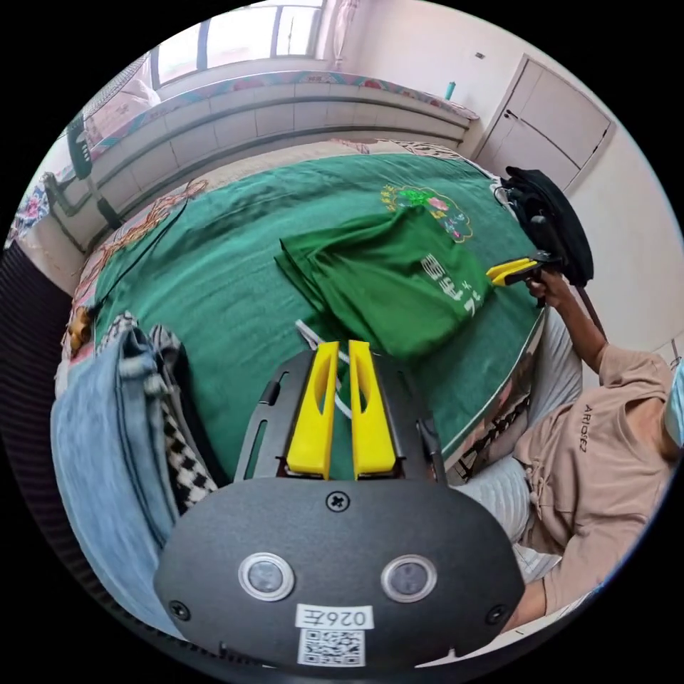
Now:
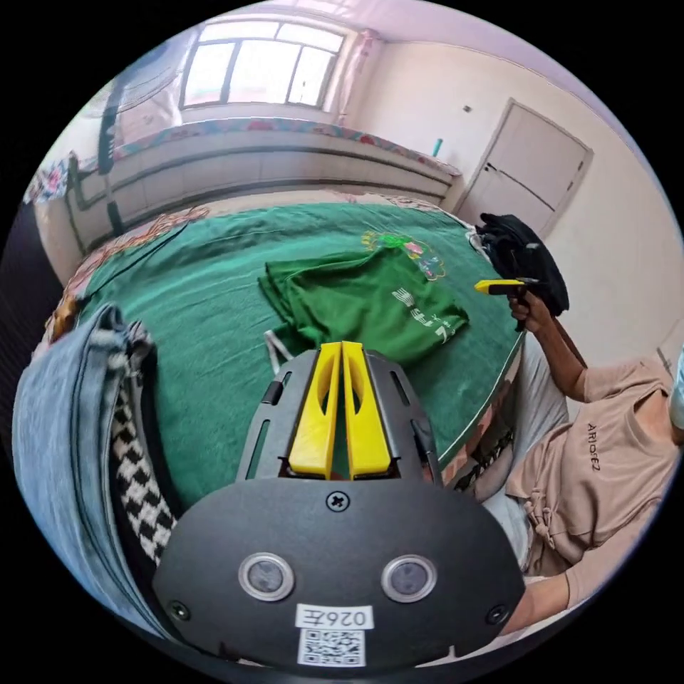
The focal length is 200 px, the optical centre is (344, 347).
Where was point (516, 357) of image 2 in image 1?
[538, 331]
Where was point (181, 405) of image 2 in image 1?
[220, 398]
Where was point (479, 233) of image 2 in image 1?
[504, 186]
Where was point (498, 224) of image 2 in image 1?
[525, 180]
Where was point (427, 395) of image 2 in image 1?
[454, 372]
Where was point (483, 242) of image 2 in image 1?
[509, 197]
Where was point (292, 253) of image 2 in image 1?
[308, 220]
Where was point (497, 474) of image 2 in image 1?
[510, 439]
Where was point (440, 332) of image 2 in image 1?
[469, 306]
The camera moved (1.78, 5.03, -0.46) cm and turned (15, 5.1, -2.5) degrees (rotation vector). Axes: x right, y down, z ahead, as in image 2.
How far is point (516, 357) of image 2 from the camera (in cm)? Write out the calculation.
Same point in image 1: (538, 331)
Lens distortion: too large to triangulate
Depth ~ 45.5 cm
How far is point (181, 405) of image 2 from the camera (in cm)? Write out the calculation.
Same point in image 1: (220, 398)
Lens distortion: too large to triangulate
Depth ~ 21.3 cm
